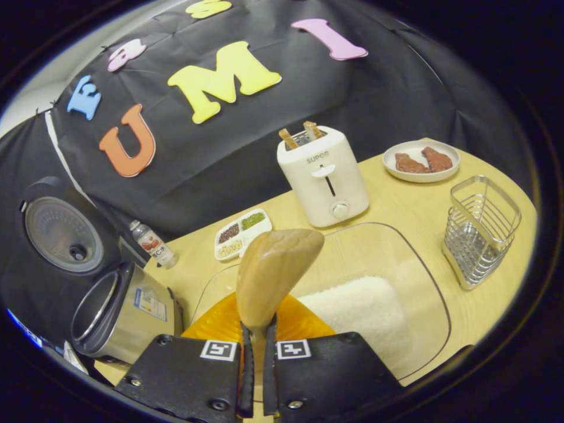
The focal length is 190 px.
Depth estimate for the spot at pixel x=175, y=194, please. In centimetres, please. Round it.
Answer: About 66 centimetres from the camera.
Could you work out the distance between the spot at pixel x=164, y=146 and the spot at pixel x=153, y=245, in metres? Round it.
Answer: It comes to 0.42 metres.
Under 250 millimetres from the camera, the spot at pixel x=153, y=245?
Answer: Nope.
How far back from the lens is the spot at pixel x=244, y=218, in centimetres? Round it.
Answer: Its depth is about 53 centimetres.
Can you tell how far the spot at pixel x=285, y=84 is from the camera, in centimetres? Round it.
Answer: About 49 centimetres from the camera.
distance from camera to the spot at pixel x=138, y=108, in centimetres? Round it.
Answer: The camera is 48 centimetres from the spot at pixel x=138, y=108.
